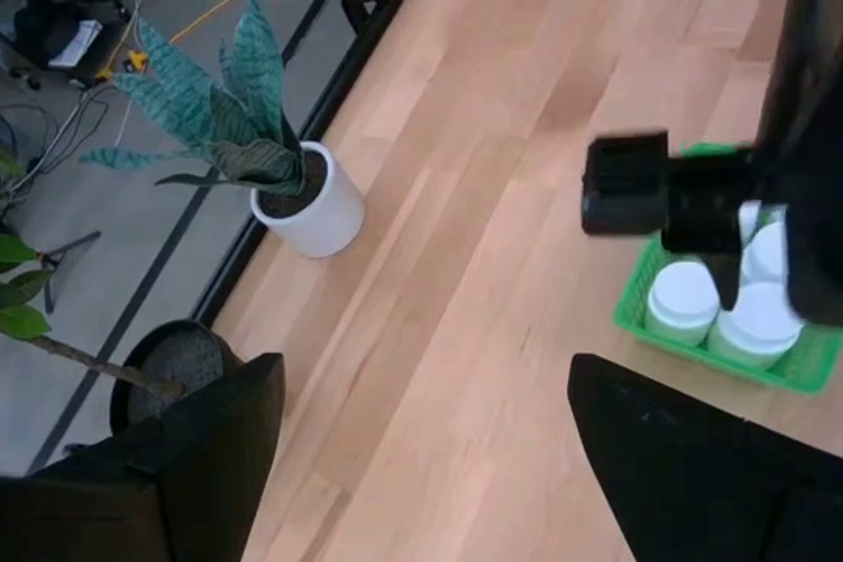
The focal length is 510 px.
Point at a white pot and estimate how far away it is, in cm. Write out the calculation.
Pixel: (319, 231)
Opposite edges: (279, 237), (344, 174)
Apparent size = √((344 - 279)² + (237 - 174)²) = 91 px
True size ≈ 8.8 cm
Distance = focal length × true size / apparent size = 510 × 8.8 / 91 = 49.3 cm
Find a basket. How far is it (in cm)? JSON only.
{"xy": [801, 372], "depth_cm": 30.3}
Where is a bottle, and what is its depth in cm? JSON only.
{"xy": [682, 298], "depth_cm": 30.3}
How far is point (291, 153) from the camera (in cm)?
43.3
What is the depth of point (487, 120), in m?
0.52
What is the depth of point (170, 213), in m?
2.27
